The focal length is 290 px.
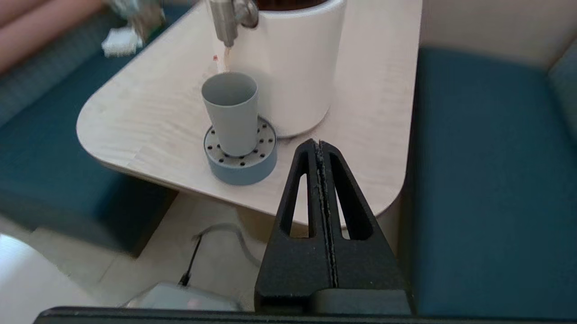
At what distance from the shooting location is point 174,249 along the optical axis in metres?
1.18

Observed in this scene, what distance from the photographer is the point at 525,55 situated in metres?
1.29

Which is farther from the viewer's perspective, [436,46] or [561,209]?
[436,46]

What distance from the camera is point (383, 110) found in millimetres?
608

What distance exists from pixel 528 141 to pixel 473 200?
370 millimetres

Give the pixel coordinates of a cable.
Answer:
(225,227)

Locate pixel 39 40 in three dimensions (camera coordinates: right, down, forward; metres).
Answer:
(-0.868, -0.426, 1.007)

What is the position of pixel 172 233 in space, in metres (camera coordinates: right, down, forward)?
(-0.487, 0.300, 1.218)

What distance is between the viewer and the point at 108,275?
1117mm

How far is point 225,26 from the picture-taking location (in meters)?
0.34

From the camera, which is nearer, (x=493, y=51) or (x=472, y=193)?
(x=472, y=193)

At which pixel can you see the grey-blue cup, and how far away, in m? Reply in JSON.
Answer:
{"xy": [231, 118], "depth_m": 0.389}

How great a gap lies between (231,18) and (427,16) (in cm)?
126.7

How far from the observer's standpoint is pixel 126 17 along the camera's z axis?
125.4 cm

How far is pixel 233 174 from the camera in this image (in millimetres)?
460

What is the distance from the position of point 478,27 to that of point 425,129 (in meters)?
0.64

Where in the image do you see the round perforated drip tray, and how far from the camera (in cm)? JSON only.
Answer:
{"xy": [241, 155], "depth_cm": 46.1}

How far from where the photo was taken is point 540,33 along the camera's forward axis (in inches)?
47.73

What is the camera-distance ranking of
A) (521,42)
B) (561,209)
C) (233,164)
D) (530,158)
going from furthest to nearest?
(521,42)
(530,158)
(561,209)
(233,164)

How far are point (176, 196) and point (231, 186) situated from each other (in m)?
0.95
